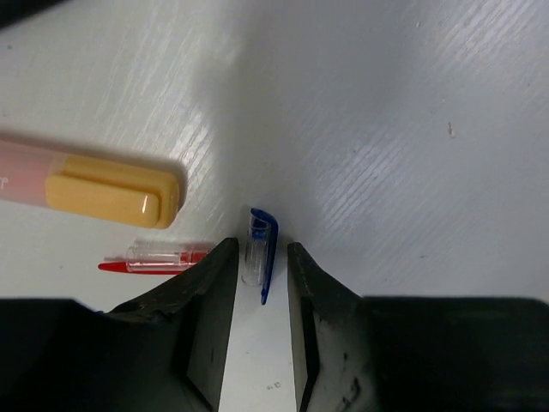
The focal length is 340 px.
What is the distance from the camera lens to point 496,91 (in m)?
0.12

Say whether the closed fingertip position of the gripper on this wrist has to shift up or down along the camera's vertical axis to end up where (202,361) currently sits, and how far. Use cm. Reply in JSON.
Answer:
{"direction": "down", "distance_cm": 1.9}

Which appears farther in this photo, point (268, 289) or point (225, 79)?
point (268, 289)

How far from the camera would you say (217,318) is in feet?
0.32

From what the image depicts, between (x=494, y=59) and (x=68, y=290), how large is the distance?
0.674 feet

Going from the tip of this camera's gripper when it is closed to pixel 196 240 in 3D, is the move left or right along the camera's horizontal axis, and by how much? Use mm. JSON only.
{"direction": "left", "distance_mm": 29}

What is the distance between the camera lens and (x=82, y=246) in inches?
5.95

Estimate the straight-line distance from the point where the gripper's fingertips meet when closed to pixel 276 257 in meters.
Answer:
0.01

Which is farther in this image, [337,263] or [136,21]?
[337,263]

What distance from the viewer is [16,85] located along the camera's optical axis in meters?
0.12

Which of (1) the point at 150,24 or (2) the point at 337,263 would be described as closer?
(1) the point at 150,24

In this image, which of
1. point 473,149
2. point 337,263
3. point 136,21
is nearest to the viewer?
point 136,21

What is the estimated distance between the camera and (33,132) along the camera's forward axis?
127mm

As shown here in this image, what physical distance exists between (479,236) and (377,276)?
0.05 meters

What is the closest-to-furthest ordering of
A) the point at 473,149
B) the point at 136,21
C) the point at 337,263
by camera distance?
the point at 136,21
the point at 473,149
the point at 337,263

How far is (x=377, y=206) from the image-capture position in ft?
0.47

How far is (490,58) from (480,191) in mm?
52

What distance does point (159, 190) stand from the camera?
125 millimetres

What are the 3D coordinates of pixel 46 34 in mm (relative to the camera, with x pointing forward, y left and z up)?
(113, 77, 59)

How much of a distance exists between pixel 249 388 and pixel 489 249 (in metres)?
0.15

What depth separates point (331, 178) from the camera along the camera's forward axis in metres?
0.14

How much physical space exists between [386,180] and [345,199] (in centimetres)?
1.8

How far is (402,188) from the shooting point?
139 millimetres

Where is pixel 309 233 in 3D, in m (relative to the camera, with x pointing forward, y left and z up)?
(0.149, -0.015, -0.011)

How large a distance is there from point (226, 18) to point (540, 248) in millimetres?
166

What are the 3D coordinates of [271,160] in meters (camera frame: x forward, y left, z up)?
(0.133, 0.001, 0.019)

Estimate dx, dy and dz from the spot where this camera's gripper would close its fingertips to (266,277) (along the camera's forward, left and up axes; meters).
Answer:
(0.009, -0.002, -0.016)
